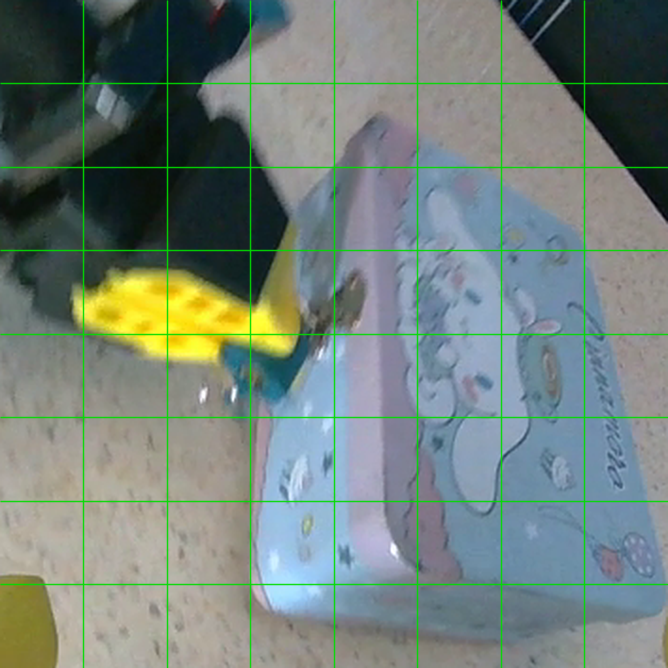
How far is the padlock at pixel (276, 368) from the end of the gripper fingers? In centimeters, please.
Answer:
It measures 14.8 cm.
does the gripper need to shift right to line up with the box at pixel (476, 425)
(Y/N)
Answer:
Y.
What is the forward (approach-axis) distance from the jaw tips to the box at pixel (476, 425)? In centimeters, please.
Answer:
I'd say 13.4 cm.
